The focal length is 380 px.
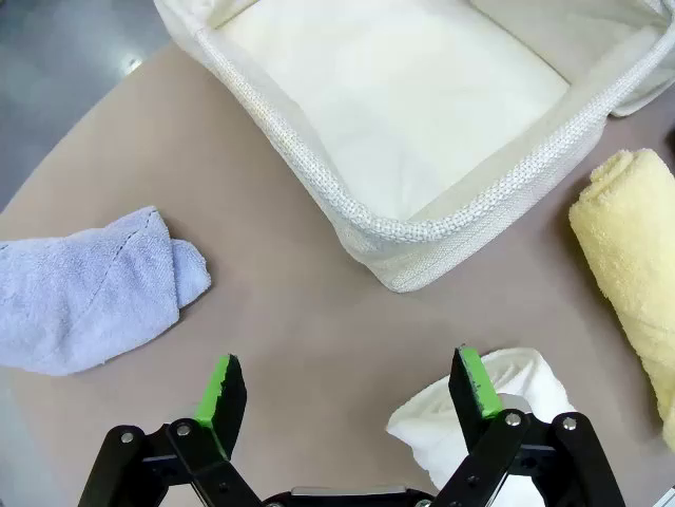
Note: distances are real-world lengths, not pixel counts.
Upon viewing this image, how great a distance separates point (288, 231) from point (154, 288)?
0.320ft

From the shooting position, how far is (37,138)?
4.748 ft

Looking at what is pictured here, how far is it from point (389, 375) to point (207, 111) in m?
0.241

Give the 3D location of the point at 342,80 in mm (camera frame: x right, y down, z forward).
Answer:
(4, -129, 261)

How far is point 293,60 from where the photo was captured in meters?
0.268

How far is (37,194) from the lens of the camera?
30.4 cm

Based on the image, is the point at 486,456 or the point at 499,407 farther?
the point at 499,407

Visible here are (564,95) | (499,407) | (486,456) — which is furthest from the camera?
(564,95)

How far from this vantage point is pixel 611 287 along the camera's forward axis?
18.8 centimetres

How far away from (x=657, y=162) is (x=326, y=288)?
0.235 metres

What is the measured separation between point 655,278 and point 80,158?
0.456 m

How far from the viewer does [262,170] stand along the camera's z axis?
0.874ft

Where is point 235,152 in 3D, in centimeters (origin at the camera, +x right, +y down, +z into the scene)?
(-7.5, -7.8, 27.1)

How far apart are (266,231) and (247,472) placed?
0.578 feet

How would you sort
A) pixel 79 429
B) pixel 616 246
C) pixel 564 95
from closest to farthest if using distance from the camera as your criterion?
pixel 616 246, pixel 564 95, pixel 79 429

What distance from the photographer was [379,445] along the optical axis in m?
0.234

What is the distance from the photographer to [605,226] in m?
0.177

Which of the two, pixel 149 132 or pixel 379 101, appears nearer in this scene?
pixel 379 101

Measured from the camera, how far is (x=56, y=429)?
0.273 meters

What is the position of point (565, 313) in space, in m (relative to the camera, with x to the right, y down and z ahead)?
(0.155, 0.038, 0.225)

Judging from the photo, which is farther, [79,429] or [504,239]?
[79,429]

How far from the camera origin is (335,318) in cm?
24.7

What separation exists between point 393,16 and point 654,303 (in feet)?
0.905
